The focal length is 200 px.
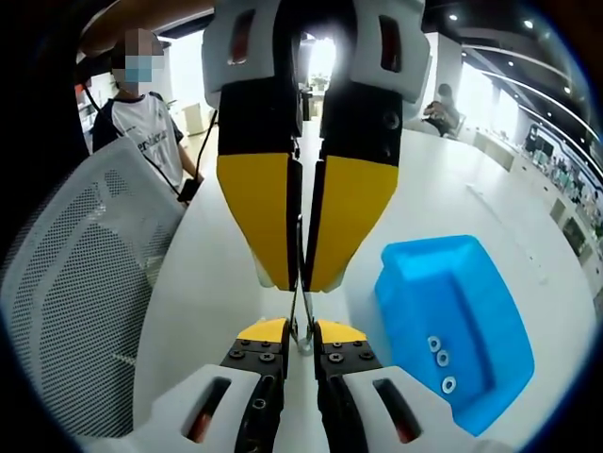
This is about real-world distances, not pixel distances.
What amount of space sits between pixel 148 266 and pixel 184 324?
0.11m

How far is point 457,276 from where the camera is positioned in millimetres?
168

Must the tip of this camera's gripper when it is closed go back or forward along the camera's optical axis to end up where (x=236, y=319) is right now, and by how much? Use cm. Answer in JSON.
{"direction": "forward", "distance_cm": 2.7}

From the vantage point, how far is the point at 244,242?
0.722 ft

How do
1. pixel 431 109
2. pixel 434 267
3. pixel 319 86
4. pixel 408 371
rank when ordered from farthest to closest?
1. pixel 319 86
2. pixel 431 109
3. pixel 434 267
4. pixel 408 371

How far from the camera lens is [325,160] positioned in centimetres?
4.9

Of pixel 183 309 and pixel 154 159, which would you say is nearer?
pixel 183 309

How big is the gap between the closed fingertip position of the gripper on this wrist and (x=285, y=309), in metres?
0.04

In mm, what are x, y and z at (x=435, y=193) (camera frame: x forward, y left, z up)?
(307, -244, 68)

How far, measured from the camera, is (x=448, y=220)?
25.2 cm

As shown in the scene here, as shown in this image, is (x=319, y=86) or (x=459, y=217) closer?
(x=459, y=217)

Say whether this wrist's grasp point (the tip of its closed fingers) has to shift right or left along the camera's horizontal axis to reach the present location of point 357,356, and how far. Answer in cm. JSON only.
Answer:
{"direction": "right", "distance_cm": 1.8}

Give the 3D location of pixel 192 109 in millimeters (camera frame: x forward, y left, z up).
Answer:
(2783, 2074, 2267)

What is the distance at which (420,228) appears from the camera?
0.777 feet

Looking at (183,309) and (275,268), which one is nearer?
(275,268)

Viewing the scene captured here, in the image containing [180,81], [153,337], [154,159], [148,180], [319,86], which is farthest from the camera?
[180,81]

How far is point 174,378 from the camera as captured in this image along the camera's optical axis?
0.10 m

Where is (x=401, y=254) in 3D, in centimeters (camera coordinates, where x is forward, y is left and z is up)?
(14.4, -7.7, -1.9)

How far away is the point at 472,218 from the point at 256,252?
1.207ft

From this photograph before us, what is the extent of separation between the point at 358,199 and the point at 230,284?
16.4cm

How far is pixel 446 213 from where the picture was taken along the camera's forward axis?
26.3 cm

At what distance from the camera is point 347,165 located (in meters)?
0.05

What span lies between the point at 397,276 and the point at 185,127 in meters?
4.10

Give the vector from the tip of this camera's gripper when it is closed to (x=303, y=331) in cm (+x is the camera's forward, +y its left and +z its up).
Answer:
(2.1, 0.4, -2.0)

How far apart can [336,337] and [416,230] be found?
0.21 m

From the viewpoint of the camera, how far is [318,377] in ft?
0.21
